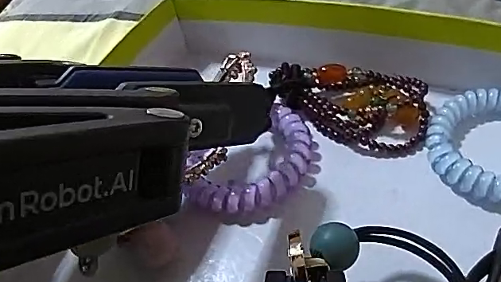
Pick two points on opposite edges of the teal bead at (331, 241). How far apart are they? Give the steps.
True size: about 1.4 cm
Endpoints: (316, 230), (356, 260)
Size in pixels = sqrt((356 - 316)^2 + (260 - 230)^2) = 50 px
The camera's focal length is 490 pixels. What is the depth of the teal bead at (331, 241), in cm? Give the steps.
Depth = focal length * true size / size in pixels = 490 * 1.4 / 50 = 13.7 cm
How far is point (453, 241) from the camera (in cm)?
14.7
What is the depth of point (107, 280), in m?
0.155
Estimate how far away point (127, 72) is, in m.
0.138
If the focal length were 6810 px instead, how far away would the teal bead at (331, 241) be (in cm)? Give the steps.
Depth = focal length * true size / size in pixels = 6810 * 1.4 / 50 = 190.7 cm
